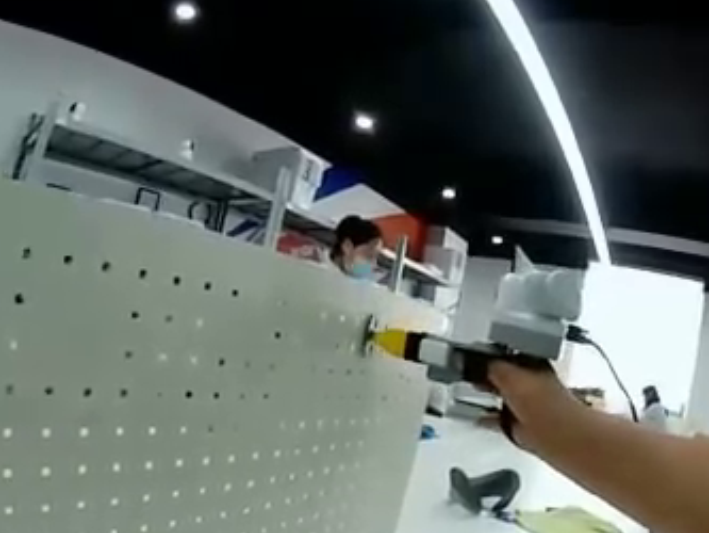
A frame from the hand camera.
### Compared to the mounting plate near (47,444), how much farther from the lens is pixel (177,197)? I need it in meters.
2.7

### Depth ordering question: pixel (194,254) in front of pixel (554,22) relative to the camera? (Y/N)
Y

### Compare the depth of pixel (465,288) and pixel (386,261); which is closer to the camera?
pixel (386,261)

